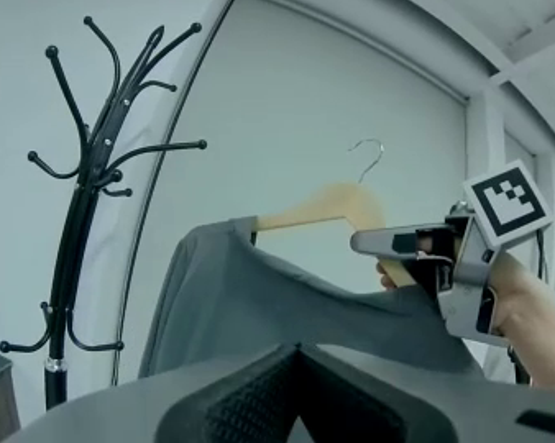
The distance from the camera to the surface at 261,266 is 27.6 centimetres.
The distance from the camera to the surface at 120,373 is 78.9 centimetres.
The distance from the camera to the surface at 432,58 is 117.2 centimetres.
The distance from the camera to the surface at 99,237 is 66.3 centimetres.
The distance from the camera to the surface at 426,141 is 121.9 centimetres.
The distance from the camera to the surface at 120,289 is 80.9 centimetres.
